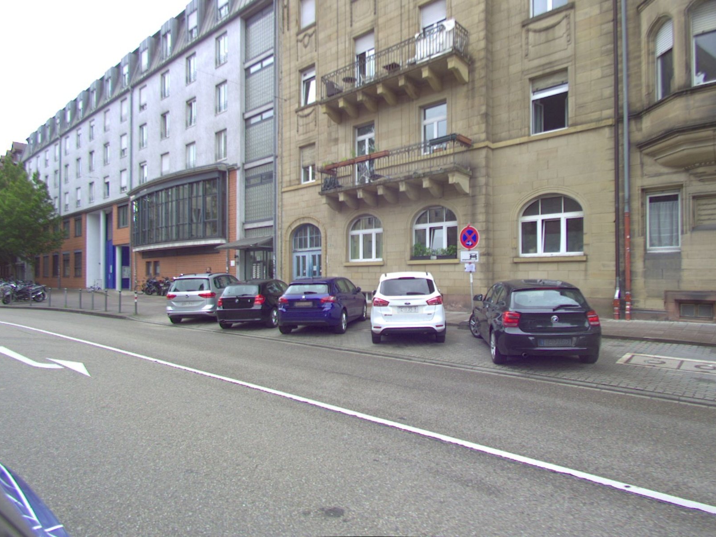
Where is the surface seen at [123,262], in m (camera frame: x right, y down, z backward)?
(-20.07, -0.55, -38.86)

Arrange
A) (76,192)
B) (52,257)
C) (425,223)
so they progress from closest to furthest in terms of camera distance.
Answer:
(425,223) → (76,192) → (52,257)

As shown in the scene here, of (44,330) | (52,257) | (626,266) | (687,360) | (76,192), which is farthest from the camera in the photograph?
(52,257)

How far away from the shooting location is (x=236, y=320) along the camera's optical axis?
42.0 ft

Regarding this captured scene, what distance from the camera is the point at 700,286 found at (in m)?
10.9

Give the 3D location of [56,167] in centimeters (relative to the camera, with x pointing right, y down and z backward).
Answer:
(-3204, -1046, -4853)

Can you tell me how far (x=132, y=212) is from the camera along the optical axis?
34554 mm

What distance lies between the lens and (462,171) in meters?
14.3

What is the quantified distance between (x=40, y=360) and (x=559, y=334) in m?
9.24

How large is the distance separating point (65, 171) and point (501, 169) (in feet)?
156

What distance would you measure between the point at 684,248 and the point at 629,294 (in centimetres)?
169

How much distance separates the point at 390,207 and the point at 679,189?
358 inches

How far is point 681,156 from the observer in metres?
10.7

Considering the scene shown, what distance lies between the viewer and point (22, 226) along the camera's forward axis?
127ft

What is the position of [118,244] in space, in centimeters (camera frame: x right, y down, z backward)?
(-1917, -189, -3644)

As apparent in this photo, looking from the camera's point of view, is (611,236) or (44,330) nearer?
(611,236)

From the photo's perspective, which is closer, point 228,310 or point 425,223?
point 228,310

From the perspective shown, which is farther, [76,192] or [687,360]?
[76,192]

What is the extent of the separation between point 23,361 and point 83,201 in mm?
39982

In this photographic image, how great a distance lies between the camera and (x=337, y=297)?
1155 centimetres

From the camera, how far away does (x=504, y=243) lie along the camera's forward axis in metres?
14.3

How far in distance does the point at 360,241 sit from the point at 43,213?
35.1 m

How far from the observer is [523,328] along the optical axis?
7166 mm
